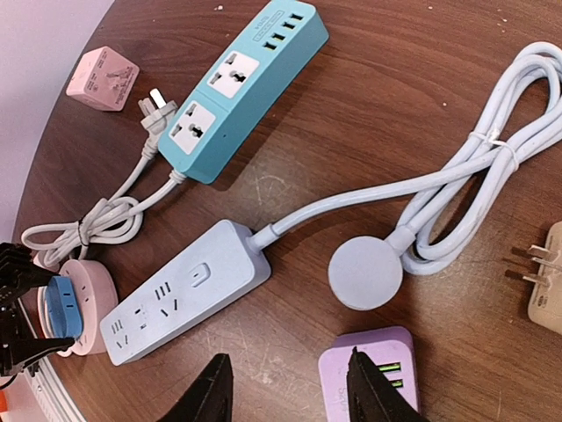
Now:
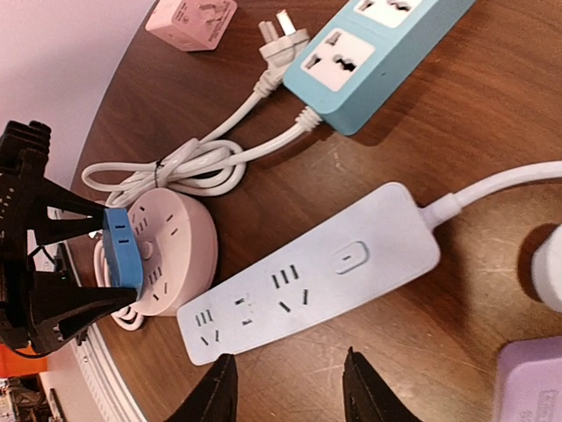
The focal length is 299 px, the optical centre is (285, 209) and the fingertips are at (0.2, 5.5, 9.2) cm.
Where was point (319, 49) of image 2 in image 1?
[181, 119]
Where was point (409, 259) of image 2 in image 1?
[236, 274]
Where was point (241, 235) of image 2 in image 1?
[141, 265]
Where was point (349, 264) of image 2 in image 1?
[198, 279]
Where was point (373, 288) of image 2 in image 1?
[215, 296]
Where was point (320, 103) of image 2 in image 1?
[179, 164]
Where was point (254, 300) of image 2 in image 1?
[146, 309]
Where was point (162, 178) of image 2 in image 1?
[84, 233]
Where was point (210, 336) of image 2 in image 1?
[122, 340]
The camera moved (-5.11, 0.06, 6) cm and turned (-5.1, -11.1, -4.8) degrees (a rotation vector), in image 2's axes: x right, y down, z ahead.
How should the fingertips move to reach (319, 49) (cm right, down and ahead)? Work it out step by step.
Same point in image 1: (181, 119)
Lens distortion: too large to triangulate
Depth ≈ 15.6 cm
Right of the camera ≈ 2.0 cm
Down from the camera ≈ -9.3 cm
Offset = (right, down, depth) − fingertips = (2.0, -9.3, 15.6) − (0.2, 5.5, 9.2) = (1.8, -14.8, 6.4) cm
Is that point where the fingertips would close? no
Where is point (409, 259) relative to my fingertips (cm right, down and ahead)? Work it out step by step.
Same point in image 1: (236, 274)
Lens distortion: too large to triangulate
Depth ≈ 11.9 cm
Right of the camera ≈ 5.3 cm
Down from the camera ≈ 2.2 cm
Offset = (right, down, depth) − fingertips = (5.3, 2.2, 11.9) − (0.2, 5.5, 9.2) = (5.1, -3.3, 2.7) cm
Is that point where the fingertips would close? no
